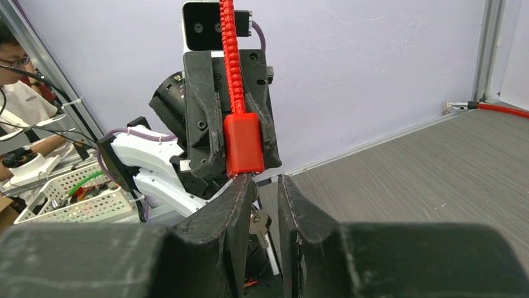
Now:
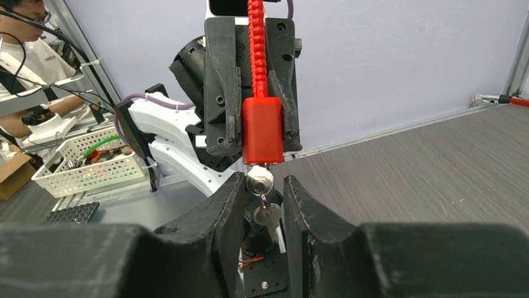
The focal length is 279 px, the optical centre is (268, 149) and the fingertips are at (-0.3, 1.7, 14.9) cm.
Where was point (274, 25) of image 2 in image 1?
[247, 55]
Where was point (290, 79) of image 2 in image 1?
[265, 99]
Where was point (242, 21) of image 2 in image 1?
[218, 54]
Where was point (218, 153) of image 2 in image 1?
[203, 173]
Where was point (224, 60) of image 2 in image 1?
[203, 87]
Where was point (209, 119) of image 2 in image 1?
[192, 143]
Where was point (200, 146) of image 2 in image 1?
[184, 170]
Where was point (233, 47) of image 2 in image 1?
[211, 76]
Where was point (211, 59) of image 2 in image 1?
[191, 87]
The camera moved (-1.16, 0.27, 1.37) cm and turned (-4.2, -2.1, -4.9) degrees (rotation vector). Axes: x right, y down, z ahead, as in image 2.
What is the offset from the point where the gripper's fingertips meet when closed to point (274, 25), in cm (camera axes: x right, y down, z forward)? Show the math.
In image 1: (247, 55)
Lens distortion: small
Without the rotation = (247, 55) rotated by (4.2, 2.1, 4.9) degrees = (266, 31)
Disparity in x = 266 - 274 = -8 px, too small to triangulate
Depth by eye: about 20.3 cm
Right of the camera = (x - centre x) * depth / focal length = (274 - 268) * 20.3 / 279 = 0.4 cm
Down from the camera = (y - centre y) * depth / focal length = (25 - 149) * 20.3 / 279 = -9.0 cm
From the fingertips = (right, down, depth) - fingertips = (0.4, -9.0, 20.3) - (-0.3, 1.7, 14.9) = (0.7, -10.7, 5.4) cm
Is that point where the fingertips would close? no
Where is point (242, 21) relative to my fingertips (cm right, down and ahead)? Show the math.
In image 1: (218, 54)
Lens distortion: small
Without the rotation = (218, 54) rotated by (4.2, 2.1, 4.9) degrees = (237, 28)
Disparity in y = 28 - 21 = 7 px, too small to triangulate
Depth by eye: about 22.3 cm
Right of the camera = (x - centre x) * depth / focal length = (242 - 268) * 22.3 / 279 = -2.1 cm
Down from the camera = (y - centre y) * depth / focal length = (21 - 149) * 22.3 / 279 = -10.2 cm
From the fingertips = (right, down, depth) - fingertips = (-2.1, -10.2, 22.3) - (-0.3, 1.7, 14.9) = (-1.8, -11.9, 7.4) cm
Is that point where the fingertips would close? no
